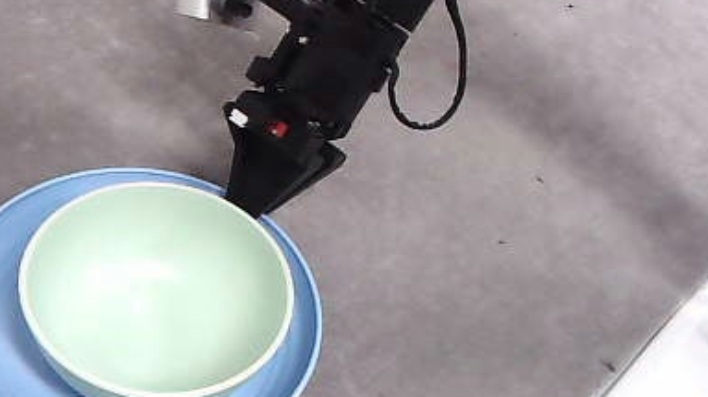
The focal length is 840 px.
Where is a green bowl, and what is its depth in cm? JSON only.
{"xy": [156, 290], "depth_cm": 47.8}
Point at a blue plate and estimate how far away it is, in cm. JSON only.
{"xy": [2, 370], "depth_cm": 42.8}
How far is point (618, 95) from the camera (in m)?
0.70
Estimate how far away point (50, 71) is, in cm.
59.0
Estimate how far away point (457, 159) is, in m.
0.61
